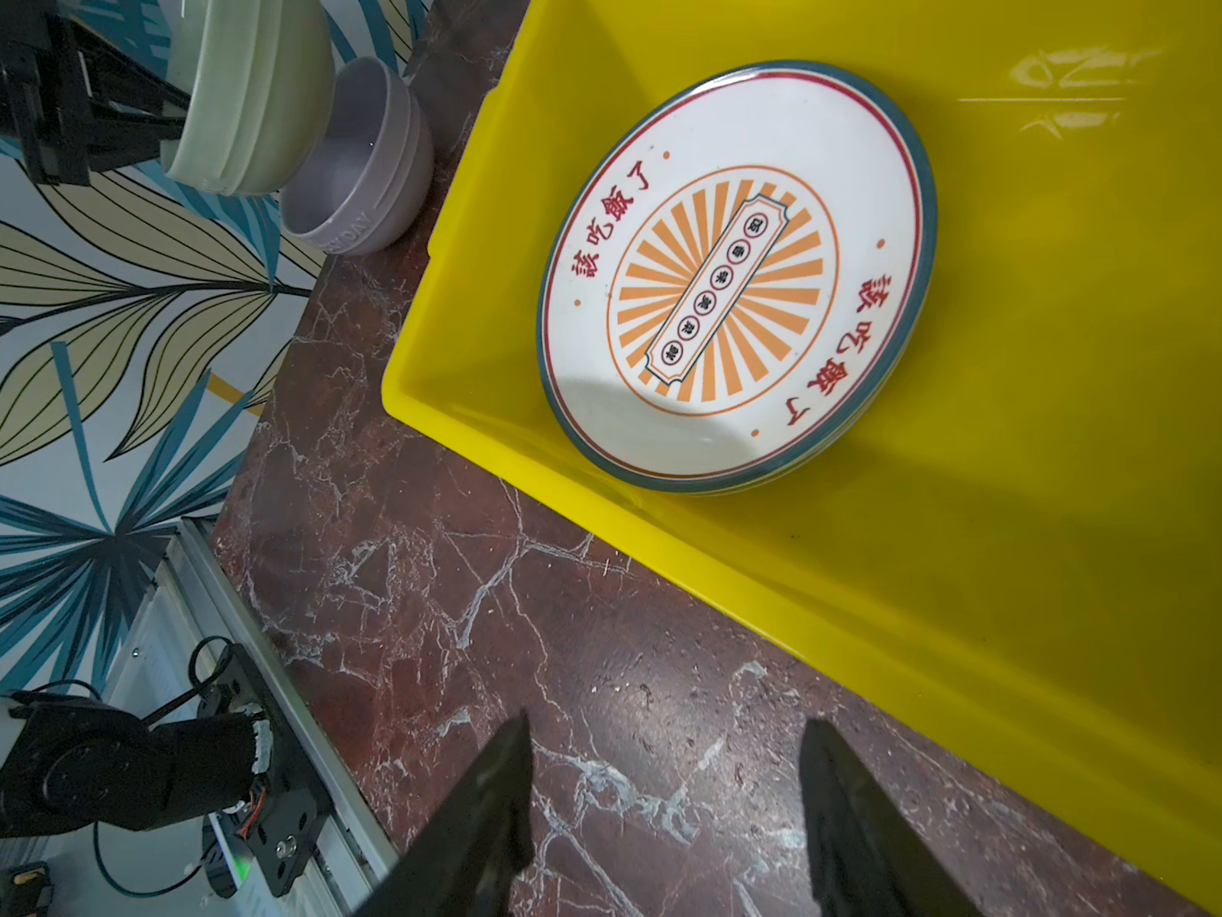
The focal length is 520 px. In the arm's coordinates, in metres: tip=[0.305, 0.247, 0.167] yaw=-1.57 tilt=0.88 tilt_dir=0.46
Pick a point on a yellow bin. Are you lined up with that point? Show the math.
Yellow bin: at (1088, 555)
Spot straight below the gripper: (824, 668)
Offset right in the picture ≈ 0.100 m
Offset up in the picture ≈ 0.040 m
Picture right, in the arm's axes = (cos(yaw), sin(yaw)) = (cos(-1.57), sin(-1.57)) = (0.001, -1.000)
Picture up, in the arm's axes = (-sin(yaw), cos(yaw)) = (1.000, 0.001)
Move = offset right × picture right + offset up × picture up = 0.100 × (0.001, -1.000) + 0.040 × (1.000, 0.001) = (0.040, -0.100) m
Goal = tip + move = (0.305, 0.247) + (0.040, -0.100) = (0.345, 0.147) m
Length of the move = √(0.040² + (-0.100)²) = 0.108 m
Lined up (within 0.02 m)? 0.108 ≥ 0.02, so no
